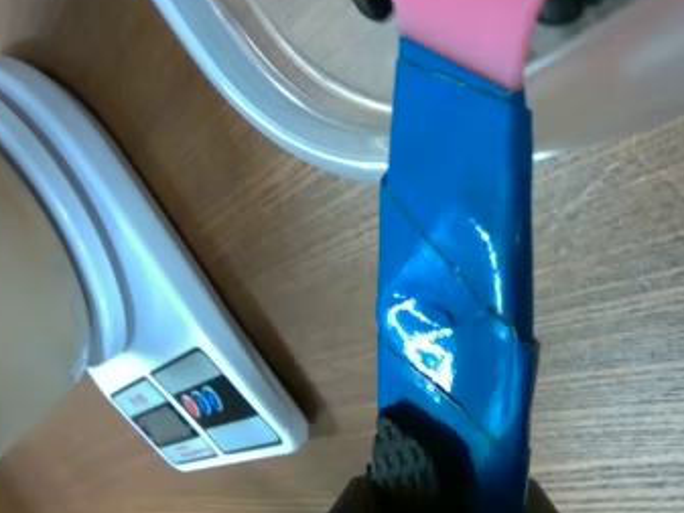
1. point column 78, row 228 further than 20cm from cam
Yes.
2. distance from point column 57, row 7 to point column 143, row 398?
About 19.1cm.
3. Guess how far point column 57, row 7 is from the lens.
About 27.6cm.
